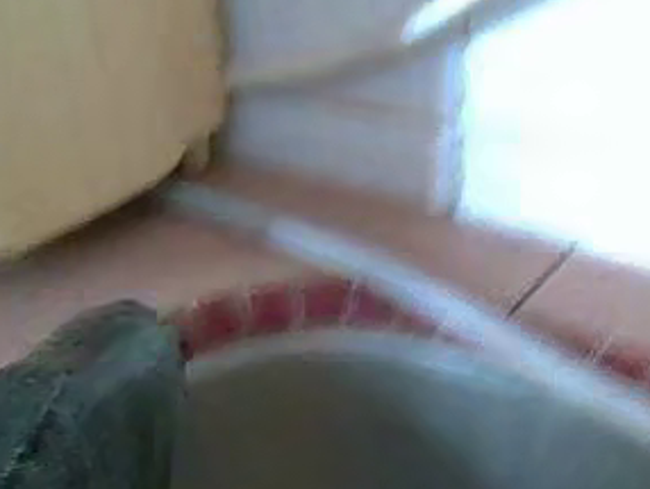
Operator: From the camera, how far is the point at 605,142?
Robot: 0.354 meters
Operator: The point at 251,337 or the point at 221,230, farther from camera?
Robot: the point at 221,230
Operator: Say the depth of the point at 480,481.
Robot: 0.330 meters
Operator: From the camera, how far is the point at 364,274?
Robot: 0.353 meters
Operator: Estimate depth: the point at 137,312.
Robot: 0.097 meters
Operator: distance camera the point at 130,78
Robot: 0.365 meters
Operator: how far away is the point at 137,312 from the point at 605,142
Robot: 0.291 meters
